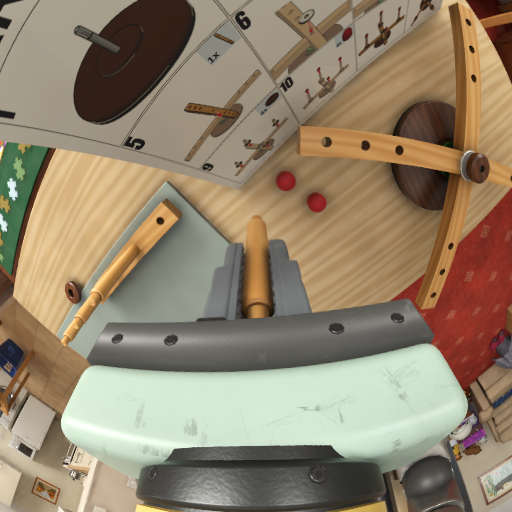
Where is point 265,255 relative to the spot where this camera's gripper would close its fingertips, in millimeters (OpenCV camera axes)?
(5, 1, -15)

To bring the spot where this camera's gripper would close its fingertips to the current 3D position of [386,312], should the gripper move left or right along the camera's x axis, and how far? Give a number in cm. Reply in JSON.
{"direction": "right", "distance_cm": 4.1}

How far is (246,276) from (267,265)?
0.016m

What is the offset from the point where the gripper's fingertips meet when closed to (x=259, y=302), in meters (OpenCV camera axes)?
(0.001, 0.022, -0.053)

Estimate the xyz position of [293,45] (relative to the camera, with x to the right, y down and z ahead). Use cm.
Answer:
(2.8, -15.7, 13.7)

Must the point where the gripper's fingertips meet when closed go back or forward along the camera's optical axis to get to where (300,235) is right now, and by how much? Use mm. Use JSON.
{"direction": "forward", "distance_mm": 169}

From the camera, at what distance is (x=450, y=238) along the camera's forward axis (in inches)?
9.97

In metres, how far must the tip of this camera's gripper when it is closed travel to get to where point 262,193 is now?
0.162

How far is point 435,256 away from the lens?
277mm

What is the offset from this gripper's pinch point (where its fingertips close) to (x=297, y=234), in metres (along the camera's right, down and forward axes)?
(0.055, -0.028, 0.169)

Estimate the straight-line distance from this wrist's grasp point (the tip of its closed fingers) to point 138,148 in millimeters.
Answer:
106

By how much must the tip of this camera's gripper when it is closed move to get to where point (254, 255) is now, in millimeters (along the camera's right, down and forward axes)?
(-2, 1, -18)

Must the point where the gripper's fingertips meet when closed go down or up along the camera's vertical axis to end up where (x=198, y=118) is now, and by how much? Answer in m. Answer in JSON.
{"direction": "up", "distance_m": 0.096}

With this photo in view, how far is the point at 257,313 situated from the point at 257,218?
0.111 m

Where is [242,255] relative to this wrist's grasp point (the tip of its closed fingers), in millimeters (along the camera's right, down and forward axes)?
(-9, 1, -16)

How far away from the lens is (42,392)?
94.14 inches

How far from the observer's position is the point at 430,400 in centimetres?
4.1

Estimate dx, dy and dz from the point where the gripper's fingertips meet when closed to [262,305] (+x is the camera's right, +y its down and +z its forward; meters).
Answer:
(0.002, 0.024, -0.053)

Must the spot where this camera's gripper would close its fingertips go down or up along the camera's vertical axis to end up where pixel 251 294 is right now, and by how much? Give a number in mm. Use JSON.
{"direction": "down", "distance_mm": 19}
